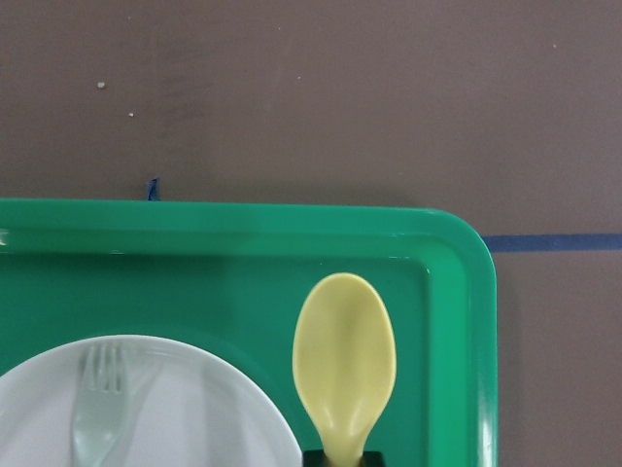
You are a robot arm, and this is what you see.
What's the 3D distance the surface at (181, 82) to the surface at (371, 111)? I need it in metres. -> 0.108 metres
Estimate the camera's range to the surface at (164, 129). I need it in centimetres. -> 24.7 centimetres
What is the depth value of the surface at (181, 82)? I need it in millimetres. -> 250 millimetres
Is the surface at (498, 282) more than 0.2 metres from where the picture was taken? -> Yes
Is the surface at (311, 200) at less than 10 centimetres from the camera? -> No
